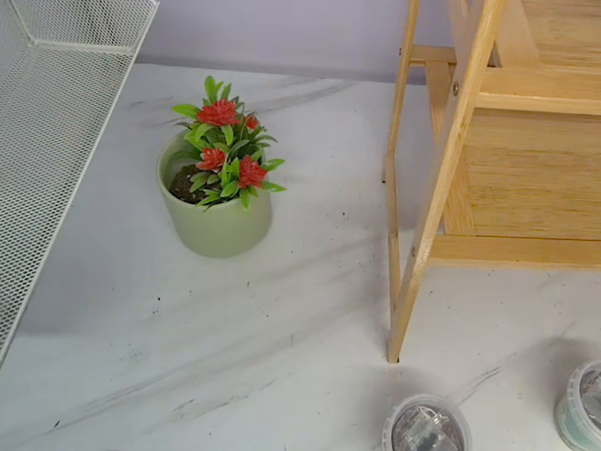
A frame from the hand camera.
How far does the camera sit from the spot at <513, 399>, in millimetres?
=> Its depth is about 460 millimetres.
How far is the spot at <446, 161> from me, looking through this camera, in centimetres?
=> Its depth is about 26.0 centimetres.
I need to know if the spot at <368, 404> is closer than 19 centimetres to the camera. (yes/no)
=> no
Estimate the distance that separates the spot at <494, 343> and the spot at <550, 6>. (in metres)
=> It comes to 0.325 metres.
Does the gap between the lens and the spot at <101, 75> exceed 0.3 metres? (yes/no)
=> yes
